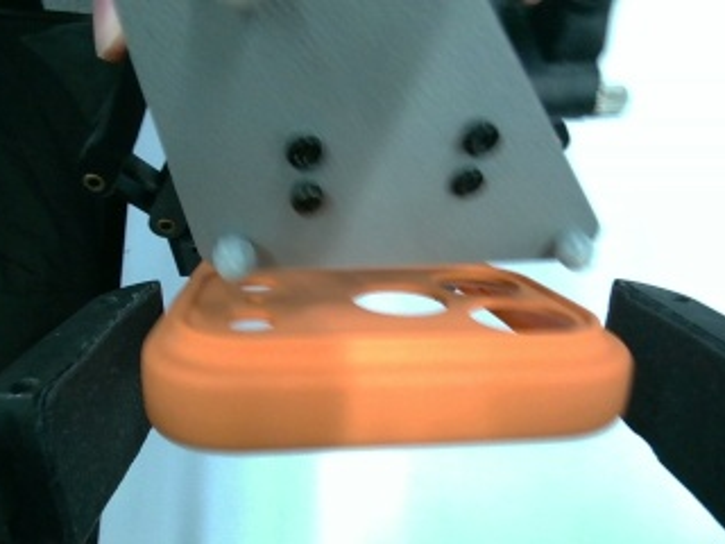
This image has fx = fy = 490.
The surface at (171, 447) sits 8.9 inches from the camera.
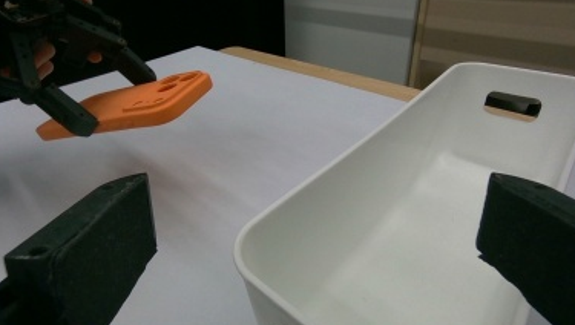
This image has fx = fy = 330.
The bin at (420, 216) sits 10.5 inches from the camera.
